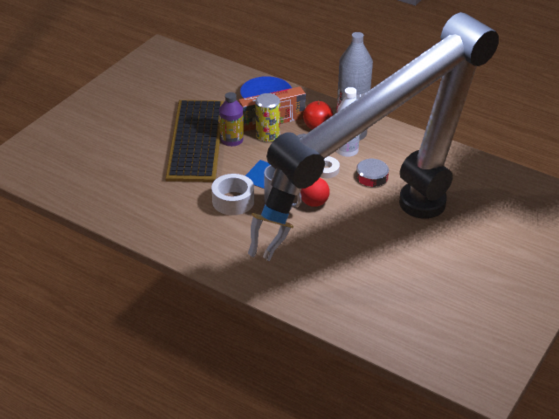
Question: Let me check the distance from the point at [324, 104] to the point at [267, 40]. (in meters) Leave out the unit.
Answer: 1.62

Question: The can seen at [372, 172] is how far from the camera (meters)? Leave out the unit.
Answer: 2.67

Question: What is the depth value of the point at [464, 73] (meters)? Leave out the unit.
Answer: 2.38

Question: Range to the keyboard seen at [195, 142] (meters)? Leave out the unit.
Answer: 2.79

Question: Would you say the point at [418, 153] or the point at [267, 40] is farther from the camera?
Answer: point at [267, 40]

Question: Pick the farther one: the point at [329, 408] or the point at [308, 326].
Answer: point at [329, 408]

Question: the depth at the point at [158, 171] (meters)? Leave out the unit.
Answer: 2.72

